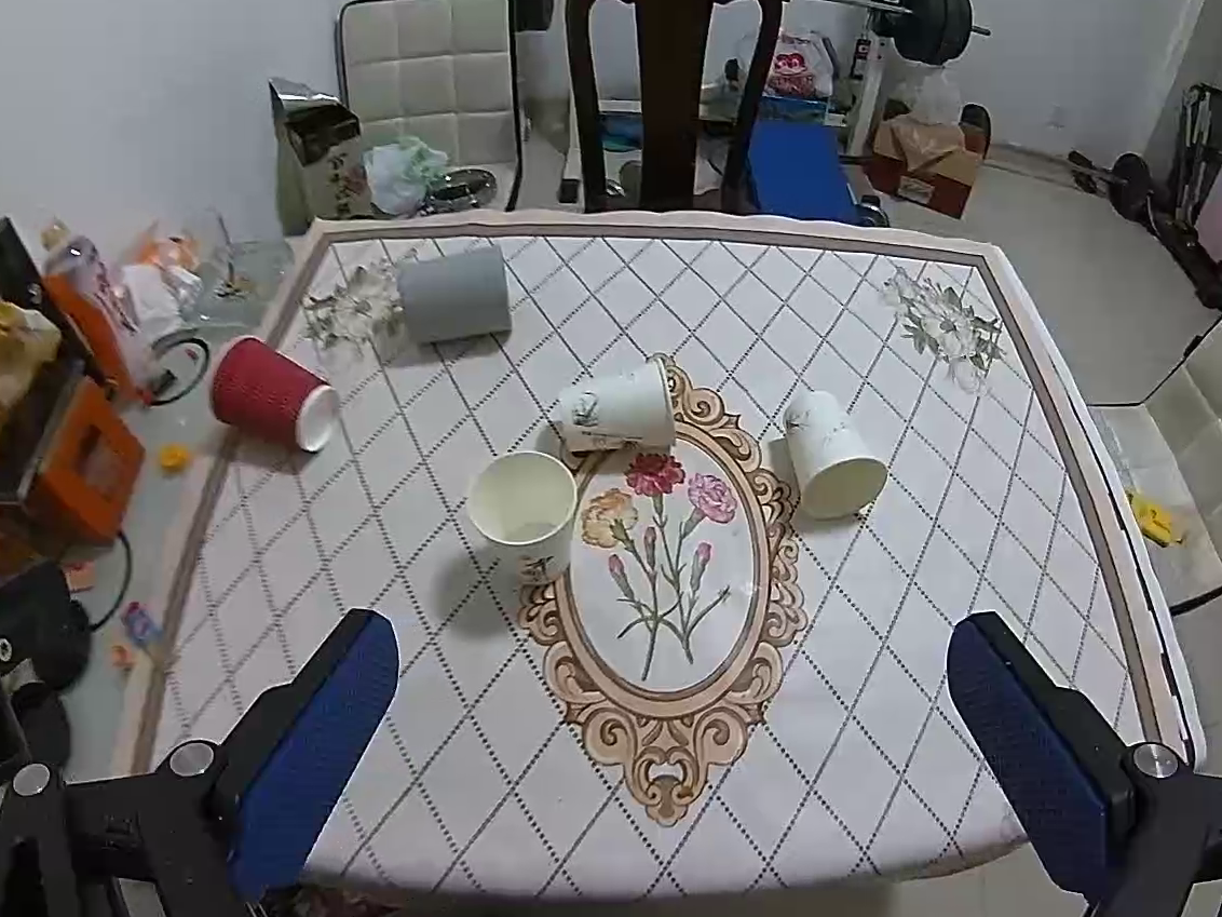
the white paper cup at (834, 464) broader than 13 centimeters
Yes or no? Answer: no
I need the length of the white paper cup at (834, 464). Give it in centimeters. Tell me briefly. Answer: Roughly 10.4 centimeters.
